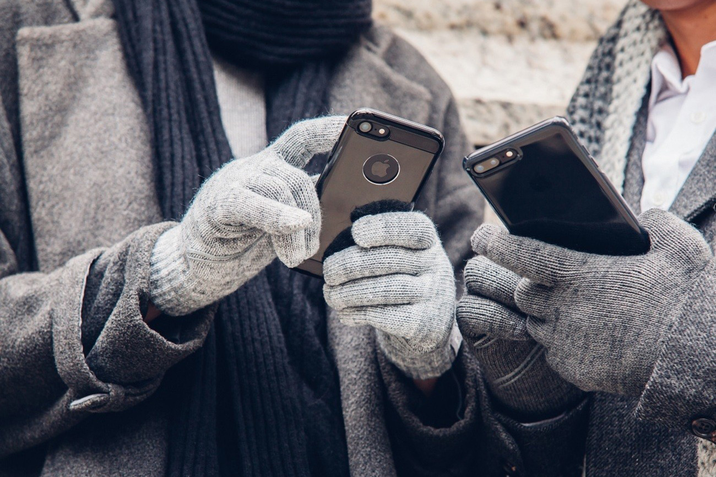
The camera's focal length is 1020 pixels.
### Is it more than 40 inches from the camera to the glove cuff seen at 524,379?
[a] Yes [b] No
[b] No

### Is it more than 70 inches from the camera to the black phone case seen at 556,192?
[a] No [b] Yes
[a] No

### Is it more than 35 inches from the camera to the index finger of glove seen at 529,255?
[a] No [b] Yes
[a] No

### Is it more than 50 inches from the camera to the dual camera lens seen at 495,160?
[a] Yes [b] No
[b] No

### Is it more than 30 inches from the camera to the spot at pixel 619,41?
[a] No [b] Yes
[b] Yes

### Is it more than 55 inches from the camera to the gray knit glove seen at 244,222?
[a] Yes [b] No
[b] No

